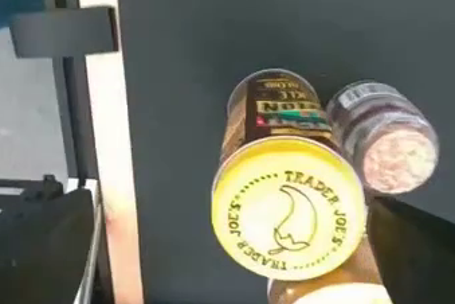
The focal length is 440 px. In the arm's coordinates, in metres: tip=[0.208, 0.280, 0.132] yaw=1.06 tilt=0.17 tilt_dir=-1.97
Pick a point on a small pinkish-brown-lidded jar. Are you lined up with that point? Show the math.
Small pinkish-brown-lidded jar: at (384, 133)
Going straight down, the gripper lands at: (245, 145)
Error right in the image ≈ 0.055 m
Error up in the image ≈ -0.010 m (measured parallel to the ground, though from here the point appears above the landing spot)
Image right, in the arm's axes = (cos(yaw), sin(yaw)) = (cos(1.06), sin(1.06)) = (0.489, 0.872)
Image up, in the arm's axes = (-sin(yaw), cos(yaw)) = (-0.872, 0.489)
Move = error right * image right + error up * image up = 0.055 * (0.489, 0.872) + (-0.010) * (-0.872, 0.489) = (0.036, 0.043) m
Target = tip + move = (0.208, 0.280) + (0.036, 0.043) = (0.244, 0.323) m
Length of the move = sqrt(0.036^2 + 0.043^2) = 0.056 m
Lined up (within 0.02 m)? 0.056 >= 0.02, so no
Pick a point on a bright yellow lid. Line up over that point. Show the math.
Bright yellow lid: at (289, 194)
Going straight down, the gripper lands at: (245, 145)
Error right in the image ≈ 0.015 m
Error up in the image ≈ -0.012 m
Image right, in the arm's axes = (cos(yaw), sin(yaw)) = (cos(1.06), sin(1.06)) = (0.489, 0.872)
Image up, in the arm's axes = (-sin(yaw), cos(yaw)) = (-0.872, 0.489)
Move = error right * image right + error up * image up = 0.015 * (0.489, 0.872) + (-0.012) * (-0.872, 0.489) = (0.018, 0.007) m
Target = tip + move = (0.208, 0.280) + (0.018, 0.007) = (0.226, 0.287) m
Length of the move = sqrt(0.018^2 + 0.007^2) = 0.019 m
Lined up before the move (within 0.02 m)? 0.019 < 0.02, so yes
